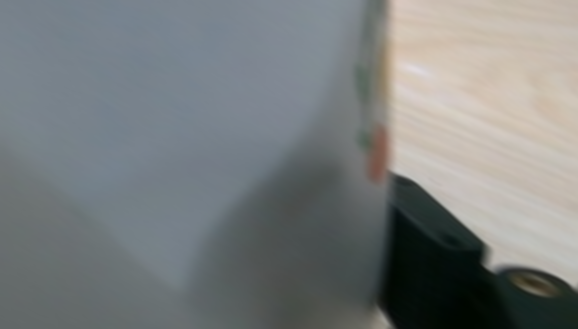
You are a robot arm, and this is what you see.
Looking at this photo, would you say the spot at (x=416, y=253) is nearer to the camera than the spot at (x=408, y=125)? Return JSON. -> {"result": true}
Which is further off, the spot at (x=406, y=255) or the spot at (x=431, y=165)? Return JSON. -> {"result": "spot at (x=431, y=165)"}
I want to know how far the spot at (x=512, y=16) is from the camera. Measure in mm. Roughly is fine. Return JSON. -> {"result_mm": 200}
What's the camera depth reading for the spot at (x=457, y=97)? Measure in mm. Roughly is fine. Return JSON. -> {"result_mm": 178}
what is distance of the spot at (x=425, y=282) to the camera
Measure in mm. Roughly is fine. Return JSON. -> {"result_mm": 80}
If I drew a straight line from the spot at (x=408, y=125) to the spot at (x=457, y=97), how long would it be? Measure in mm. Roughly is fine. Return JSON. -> {"result_mm": 21}
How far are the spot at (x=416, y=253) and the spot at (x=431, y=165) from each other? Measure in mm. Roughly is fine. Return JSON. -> {"result_mm": 83}
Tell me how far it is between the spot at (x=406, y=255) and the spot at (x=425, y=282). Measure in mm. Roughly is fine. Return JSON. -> {"result_mm": 7}
